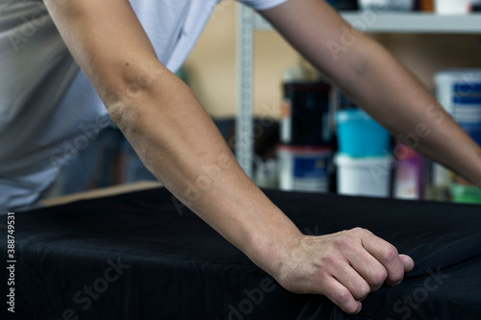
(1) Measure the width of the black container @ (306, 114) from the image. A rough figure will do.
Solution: 13 centimeters
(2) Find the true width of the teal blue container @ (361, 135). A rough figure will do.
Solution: 17 centimeters
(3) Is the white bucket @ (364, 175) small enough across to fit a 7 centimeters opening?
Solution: No
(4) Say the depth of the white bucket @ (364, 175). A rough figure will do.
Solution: 300 centimeters
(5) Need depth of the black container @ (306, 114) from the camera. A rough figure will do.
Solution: 307 centimeters
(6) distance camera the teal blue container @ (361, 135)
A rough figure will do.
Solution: 302 centimeters
